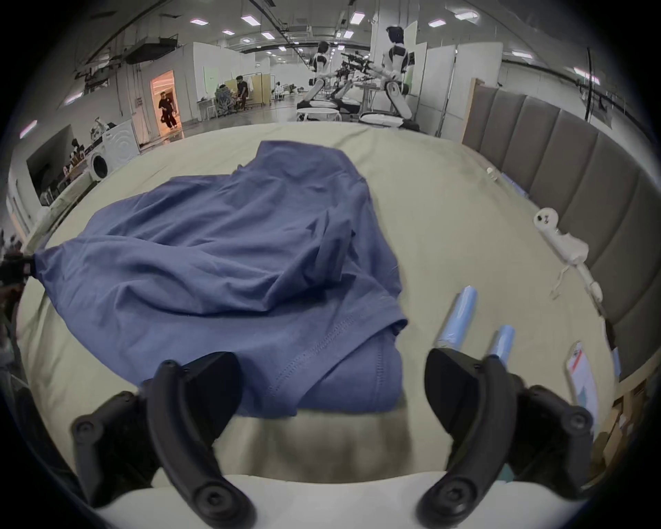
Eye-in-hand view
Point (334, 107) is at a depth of 2801 mm.
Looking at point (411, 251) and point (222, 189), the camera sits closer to point (411, 251).
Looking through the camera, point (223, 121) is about 3900 mm away.
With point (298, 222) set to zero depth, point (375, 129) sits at 431 mm.
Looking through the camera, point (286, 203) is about 228 mm away.
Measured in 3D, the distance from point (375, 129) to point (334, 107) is 3173 mm.
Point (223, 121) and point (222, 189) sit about 5963 mm from each other.
